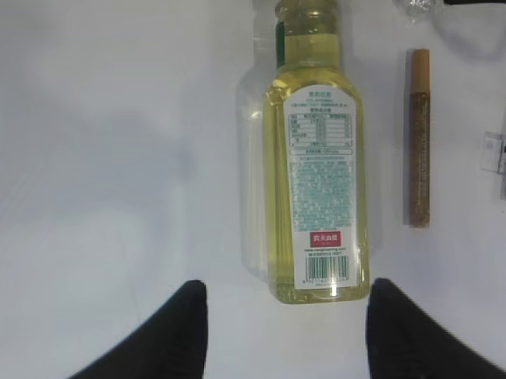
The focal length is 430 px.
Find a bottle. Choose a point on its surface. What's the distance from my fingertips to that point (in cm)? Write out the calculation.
Where the fingertips would meet: at (288, 309), depth ≈ 12.0 cm
Bottle: at (316, 166), depth ≈ 24.6 cm
Forward = object depth − fingertip depth = 24.6 − 12.0 = 12.6 cm
Right of the fingertips ≈ 1.8 cm
Down from the fingertips ≈ -4.8 cm
Total distance = √(forward² + right² + down²) = √(12.6² + 1.8² + (-4.8)²) = 13.6 cm
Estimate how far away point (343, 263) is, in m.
0.246
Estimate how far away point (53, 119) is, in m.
0.281
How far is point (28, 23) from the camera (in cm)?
28.0
